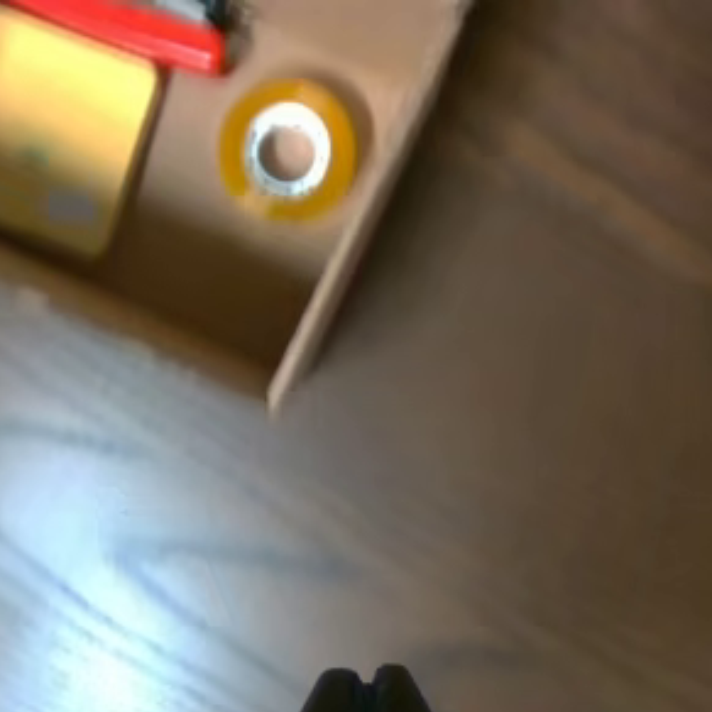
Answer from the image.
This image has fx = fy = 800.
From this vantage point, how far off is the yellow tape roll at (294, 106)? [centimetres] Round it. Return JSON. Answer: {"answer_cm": 31}
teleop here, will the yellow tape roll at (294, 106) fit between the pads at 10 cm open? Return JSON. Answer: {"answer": true}
